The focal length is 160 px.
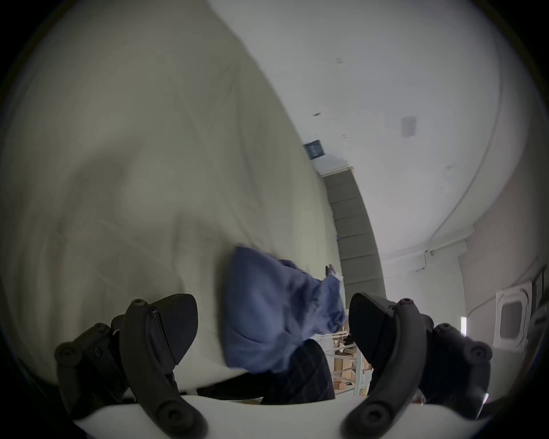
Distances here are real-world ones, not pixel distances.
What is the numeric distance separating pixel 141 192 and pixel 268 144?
314mm

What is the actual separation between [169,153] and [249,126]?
0.208 m

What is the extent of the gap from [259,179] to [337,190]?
118.1cm

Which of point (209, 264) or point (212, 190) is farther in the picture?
point (212, 190)

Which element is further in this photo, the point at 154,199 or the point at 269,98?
the point at 269,98

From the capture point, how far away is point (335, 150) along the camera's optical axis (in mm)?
1271

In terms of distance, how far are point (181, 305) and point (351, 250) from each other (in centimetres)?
111.8

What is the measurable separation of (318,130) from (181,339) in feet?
4.426

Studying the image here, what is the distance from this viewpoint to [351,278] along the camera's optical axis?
3.062 feet

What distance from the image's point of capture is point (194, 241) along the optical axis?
0.410 feet

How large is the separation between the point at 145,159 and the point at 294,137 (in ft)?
2.671

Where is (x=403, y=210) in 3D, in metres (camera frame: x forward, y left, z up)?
(2.093, -2.069, 0.153)

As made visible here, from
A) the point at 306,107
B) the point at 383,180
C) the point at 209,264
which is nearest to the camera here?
the point at 209,264

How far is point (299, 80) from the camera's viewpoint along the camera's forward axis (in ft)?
2.515

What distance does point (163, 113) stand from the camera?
0.348 ft

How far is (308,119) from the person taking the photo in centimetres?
103.1

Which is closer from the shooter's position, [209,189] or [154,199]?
[154,199]

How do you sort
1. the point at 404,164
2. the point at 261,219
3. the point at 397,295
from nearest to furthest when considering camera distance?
the point at 261,219
the point at 404,164
the point at 397,295

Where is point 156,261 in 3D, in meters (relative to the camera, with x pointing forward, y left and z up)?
(0.088, 0.079, -0.028)

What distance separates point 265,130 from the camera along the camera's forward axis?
35.0 cm

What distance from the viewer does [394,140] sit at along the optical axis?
1089mm

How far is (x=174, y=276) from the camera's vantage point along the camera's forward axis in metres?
0.098

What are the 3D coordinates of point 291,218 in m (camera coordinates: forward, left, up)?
(0.383, -0.040, 0.004)
